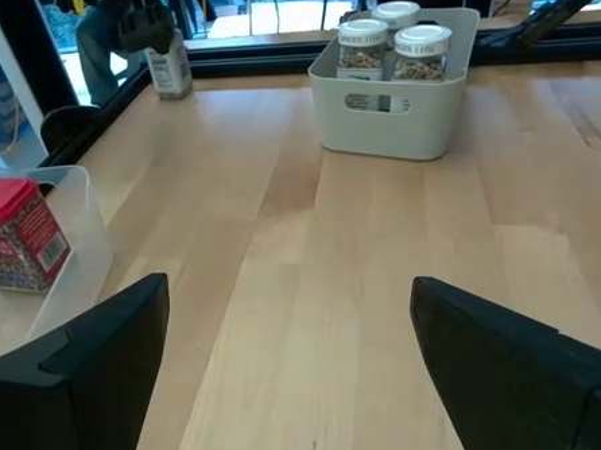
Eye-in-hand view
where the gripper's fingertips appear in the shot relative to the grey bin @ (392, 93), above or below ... Below
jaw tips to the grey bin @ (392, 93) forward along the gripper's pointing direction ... 0.291 m
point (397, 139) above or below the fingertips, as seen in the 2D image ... Above
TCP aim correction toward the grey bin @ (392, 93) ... Right 0.120 m, up 0.030 m
